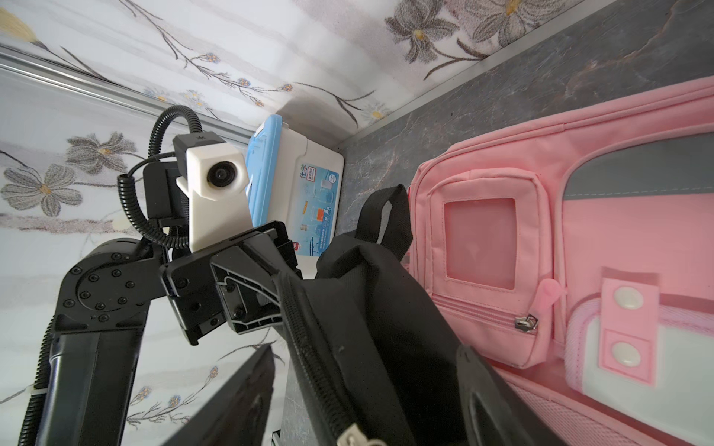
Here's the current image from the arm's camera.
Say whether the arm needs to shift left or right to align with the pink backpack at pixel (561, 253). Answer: right
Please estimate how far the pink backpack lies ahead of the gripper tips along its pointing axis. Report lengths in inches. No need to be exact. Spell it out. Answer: four inches
